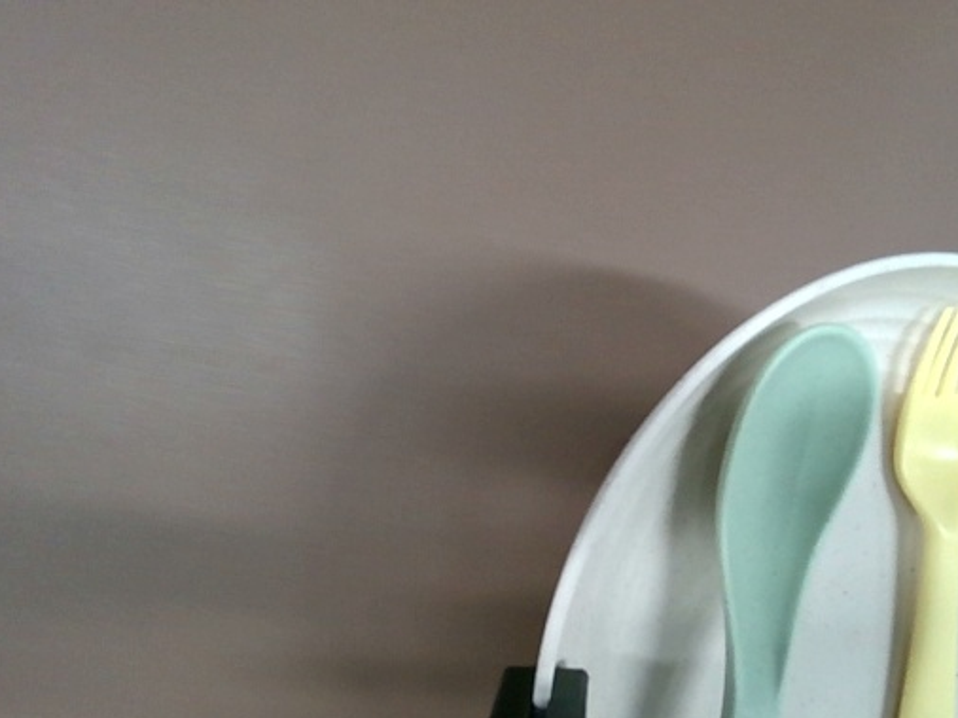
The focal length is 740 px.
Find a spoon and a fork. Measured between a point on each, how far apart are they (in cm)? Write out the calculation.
Spoon: pixel (807, 412), depth ≈ 17.6 cm
Fork: pixel (934, 430), depth ≈ 20.1 cm
Gap across the image ≈ 4.3 cm
Depth gap = 20.1 - 17.6 = 2.5 cm
Distance = √(gap across the image² + depth gap²) = √(4.3² + 2.5²) = 5.0 cm
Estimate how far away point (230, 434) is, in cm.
24.1
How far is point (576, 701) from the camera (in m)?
0.14
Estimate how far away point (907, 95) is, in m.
0.27
